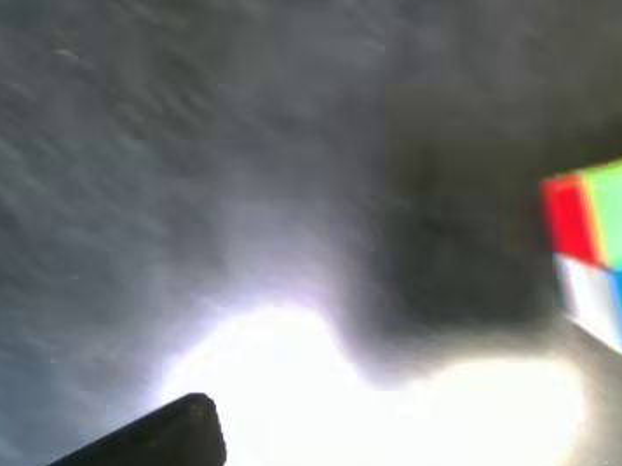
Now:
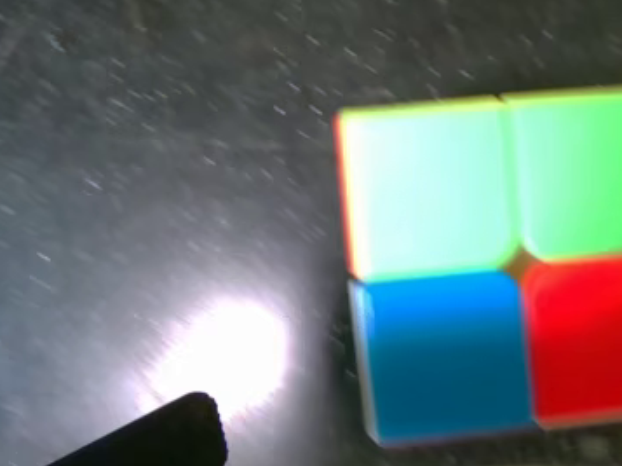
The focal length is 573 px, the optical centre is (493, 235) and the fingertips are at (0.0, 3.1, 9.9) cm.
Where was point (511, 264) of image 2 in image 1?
out of view
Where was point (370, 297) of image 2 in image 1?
[615, 278]
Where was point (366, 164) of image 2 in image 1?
[607, 203]
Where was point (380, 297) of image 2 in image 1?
out of view
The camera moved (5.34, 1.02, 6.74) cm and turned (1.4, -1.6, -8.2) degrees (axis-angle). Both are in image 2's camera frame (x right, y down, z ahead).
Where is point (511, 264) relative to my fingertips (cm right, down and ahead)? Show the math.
Match in image 1: out of view, so can't triangulate
Estimated depth ≈ 9.2 cm
Right of the camera = (x − centre x) × depth / focal length = (511 − 493) × 9.2 / 573 = 0.3 cm
Down from the camera = (y − centre y) × depth / focal length = (264 − 235) × 9.2 / 573 = 0.5 cm
From the fingertips = (right, down, depth) − fingertips = (0.3, 0.5, 9.2) − (0.0, 3.1, 9.9) = (0.3, -2.6, -0.7) cm
Would closing now pinch that exact spot? no
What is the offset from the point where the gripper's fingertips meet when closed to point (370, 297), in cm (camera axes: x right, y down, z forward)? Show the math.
Match in image 1: (615, 278)
Lens distortion: small
With the camera's turn undone = (615, 278) rotated by (-1.4, 1.6, 8.2) degrees = (624, 311)
Disparity in x = 624 − 370 = 254 px
Pixels from centre = 624 − 493 = 131 px
Depth = (focal length × move right − pixels from centre × move ahead) / disparity = (573 × 5.34 − 131 × 6.74) / 254 = (3059.82 − 882.94) / 254 = 2176.88 / 254 = 8.6 cm
Right of the camera = (x − centre x) × depth / focal length = (370 − 493) × 8.6 / 573 = -1.8 cm
Down from the camera = (y − centre y) × depth / focal length = (297 − 235) × 8.6 / 573 = 0.9 cm
From the fingertips = (right, down, depth) − fingertips = (-1.8, 0.9, 8.6) − (0.0, 3.1, 9.9) = (-1.8, -2.2, -1.3) cm
Would closing now pinch that exact spot? no
